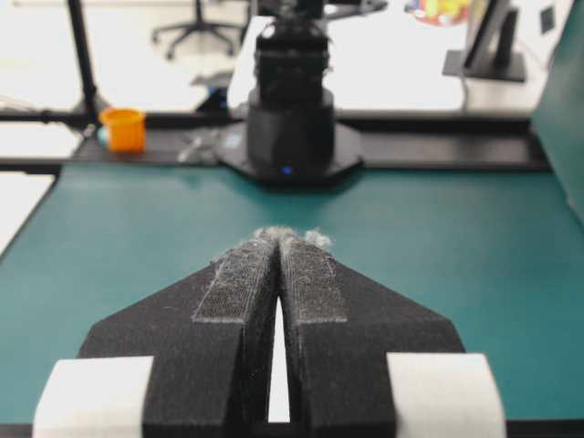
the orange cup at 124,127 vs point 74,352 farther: the orange cup at 124,127
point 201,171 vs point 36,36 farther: point 36,36
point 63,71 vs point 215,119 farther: point 63,71
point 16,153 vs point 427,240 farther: point 16,153
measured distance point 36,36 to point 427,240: 295.3 centimetres
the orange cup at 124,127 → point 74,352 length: 40.9 centimetres
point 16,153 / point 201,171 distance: 29.0 centimetres
